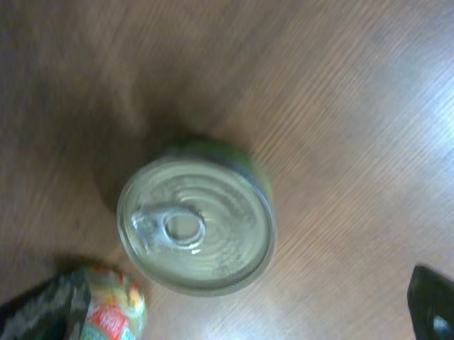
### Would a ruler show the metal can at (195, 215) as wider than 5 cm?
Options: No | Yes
Yes

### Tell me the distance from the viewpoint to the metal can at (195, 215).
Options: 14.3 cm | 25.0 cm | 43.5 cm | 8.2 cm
14.3 cm

